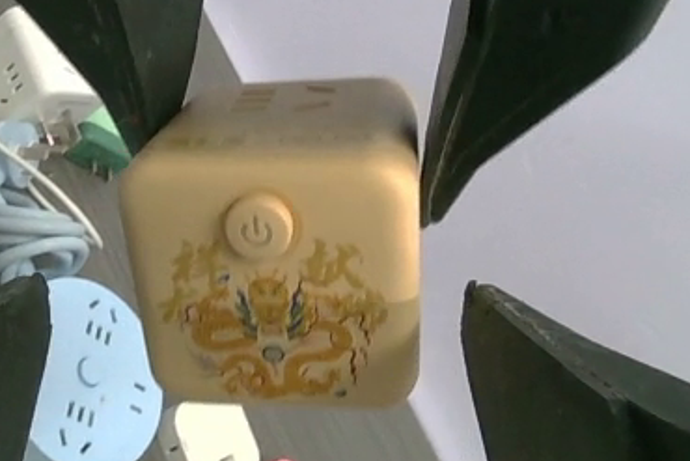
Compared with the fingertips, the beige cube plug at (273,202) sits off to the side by 0.4 cm to the right.
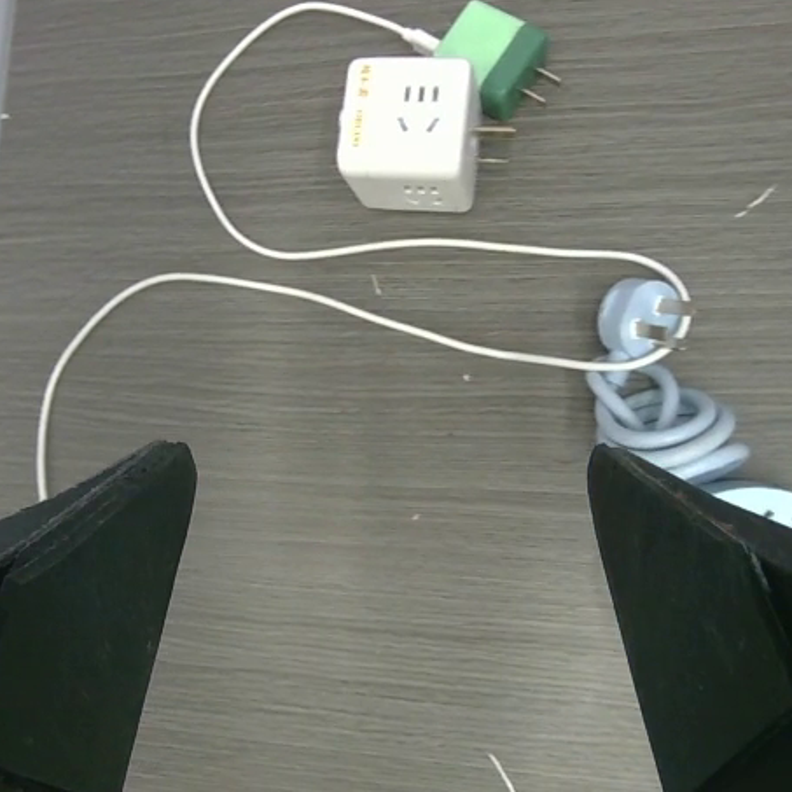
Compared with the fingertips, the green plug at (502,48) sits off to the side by 5.2 cm to the right.
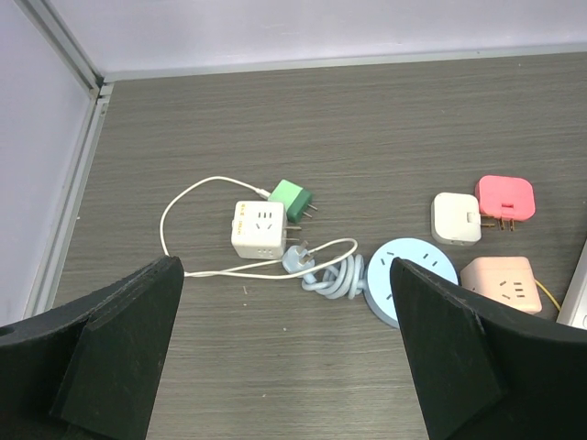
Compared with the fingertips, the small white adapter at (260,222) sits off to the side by 3.4 cm to the left.
